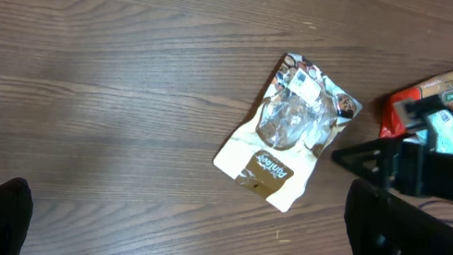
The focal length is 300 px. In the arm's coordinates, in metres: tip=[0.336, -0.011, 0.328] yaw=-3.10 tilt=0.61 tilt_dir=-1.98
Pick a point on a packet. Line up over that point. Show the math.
Packet: at (267, 157)
Where the gripper would land: (112, 131)
Error right in the picture ≈ 0.245 m
Error up in the picture ≈ -0.042 m
Picture right, in the arm's axes = (cos(yaw), sin(yaw)) = (cos(-3.10), sin(-3.10)) = (-0.999, -0.042)
Picture up, in the arm's axes = (-sin(yaw), cos(yaw)) = (0.042, -0.999)
Move = error right * picture right + error up * picture up = 0.245 * (-0.999, -0.042) + (-0.042) * (0.042, -0.999) = (-0.247, 0.032) m
New position = tip + move = (0.336, -0.011) + (-0.247, 0.032) = (0.089, 0.021) m
Distance to move = sqrt((-0.247)^2 + 0.032^2) = 0.249 m
Lined up before moving (within 0.02 m)? 0.249 >= 0.02, so no
